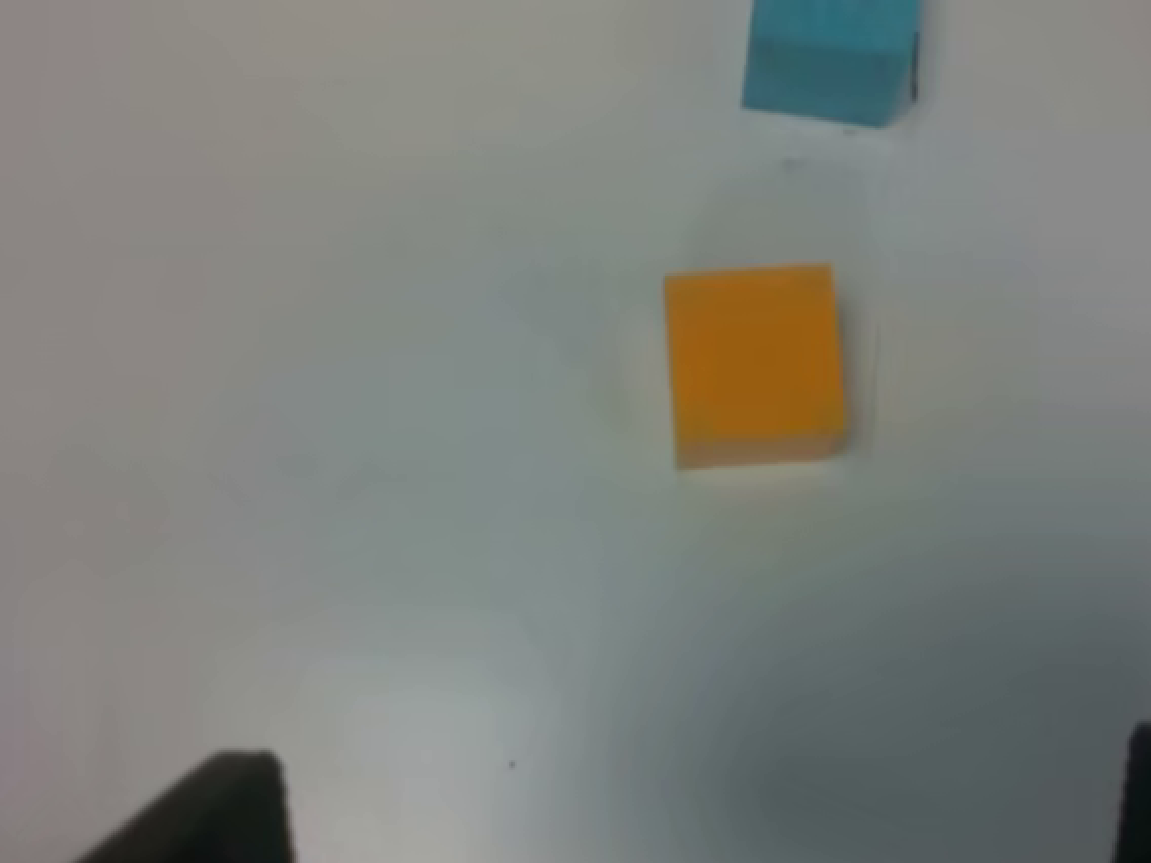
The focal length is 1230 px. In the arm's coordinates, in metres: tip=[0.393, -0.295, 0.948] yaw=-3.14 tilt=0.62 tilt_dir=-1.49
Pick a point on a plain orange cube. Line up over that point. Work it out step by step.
Plain orange cube: at (758, 396)
Spot straight below the gripper: (677, 781)
Gap right in the picture: about 0.020 m
Gap up in the picture: about 0.088 m
Picture right, in the arm's axes = (cos(yaw), sin(yaw)) = (cos(-3.14), sin(-3.14)) = (-1.000, -0.002)
Picture up, in the arm's axes = (-sin(yaw), cos(yaw)) = (0.002, -1.000)
Move = gap right * picture right + gap up * picture up = 0.020 * (-1.000, -0.002) + 0.088 * (0.002, -1.000) = (-0.020, -0.088) m
Target = tip + move = (0.393, -0.295) + (-0.020, -0.088) = (0.373, -0.383) m
Distance to move = sqrt((-0.020)^2 + (-0.088)^2) = 0.090 m
Lined up before moving (within 0.02 m)? 0.090 >= 0.02, so no
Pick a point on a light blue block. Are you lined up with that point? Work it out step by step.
Light blue block: at (825, 59)
Spot straight below the gripper: (677, 781)
Gap right in the picture: about 0.038 m
Gap up in the picture: about 0.175 m
Picture right, in the arm's axes = (cos(yaw), sin(yaw)) = (cos(-3.14), sin(-3.14)) = (-1.000, -0.002)
Picture up, in the arm's axes = (-sin(yaw), cos(yaw)) = (0.002, -1.000)
Move = gap right * picture right + gap up * picture up = 0.038 * (-1.000, -0.002) + 0.175 * (0.002, -1.000) = (-0.038, -0.175) m
Target = tip + move = (0.393, -0.295) + (-0.038, -0.175) = (0.355, -0.470) m
Distance to move = sqrt((-0.038)^2 + (-0.175)^2) = 0.179 m
Lined up (within 0.02 m)? 0.179 >= 0.02, so no
